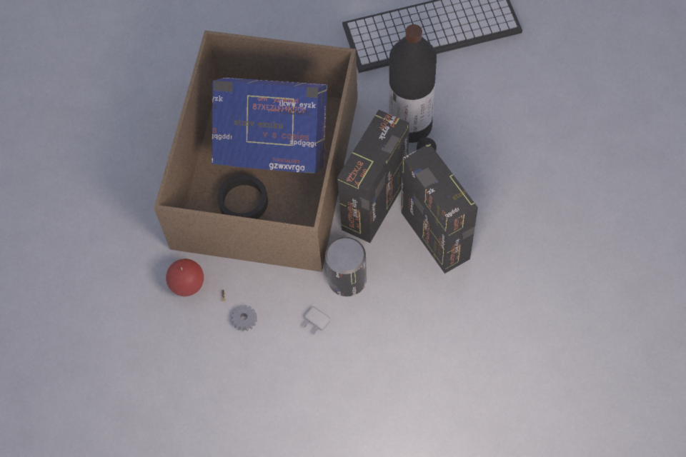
the gear seen at (244, 323) depth (from camera) = 212 cm
the charger seen at (316, 319) depth estimate = 211 cm
the box seen at (269, 125) distance from the charger seen at (316, 319) = 37 cm
true distance the gear seen at (244, 323) to the keyboard seen at (436, 24) = 77 cm
depth at the keyboard seen at (436, 24) = 241 cm
